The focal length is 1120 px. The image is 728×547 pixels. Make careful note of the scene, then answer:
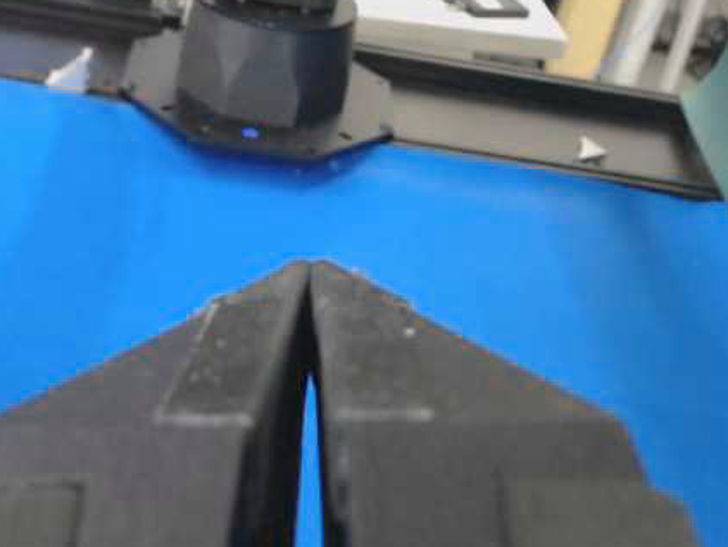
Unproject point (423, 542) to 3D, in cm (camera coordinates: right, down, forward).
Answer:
(0.4, 1.9, 7.9)

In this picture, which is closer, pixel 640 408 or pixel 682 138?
pixel 640 408

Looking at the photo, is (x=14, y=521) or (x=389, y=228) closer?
(x=14, y=521)

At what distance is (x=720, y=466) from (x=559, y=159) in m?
0.33

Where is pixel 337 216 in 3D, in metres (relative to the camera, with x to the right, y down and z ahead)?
(-0.018, -0.038, 0.741)

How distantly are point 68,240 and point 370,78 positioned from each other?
31.2 centimetres

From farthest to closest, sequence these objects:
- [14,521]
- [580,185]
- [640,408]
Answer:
[580,185], [640,408], [14,521]

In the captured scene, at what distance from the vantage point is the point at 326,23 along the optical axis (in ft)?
2.54

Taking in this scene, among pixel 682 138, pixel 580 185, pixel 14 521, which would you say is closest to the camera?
pixel 14 521

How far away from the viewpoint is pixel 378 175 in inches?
31.43

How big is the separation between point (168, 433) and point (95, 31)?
87.9 cm

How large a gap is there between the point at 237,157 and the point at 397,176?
0.379 ft

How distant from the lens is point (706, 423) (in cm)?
64.3

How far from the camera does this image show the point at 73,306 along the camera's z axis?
60.7 cm

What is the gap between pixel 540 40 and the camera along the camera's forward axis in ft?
3.88

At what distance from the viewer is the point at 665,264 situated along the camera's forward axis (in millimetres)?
779

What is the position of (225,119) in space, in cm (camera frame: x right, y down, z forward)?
(-9.8, -10.8, 78.4)

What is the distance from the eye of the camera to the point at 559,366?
0.66 metres

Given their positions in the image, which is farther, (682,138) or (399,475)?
(682,138)

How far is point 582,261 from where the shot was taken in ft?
2.49

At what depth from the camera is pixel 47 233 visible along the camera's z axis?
0.66 m

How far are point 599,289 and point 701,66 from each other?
2.00 meters
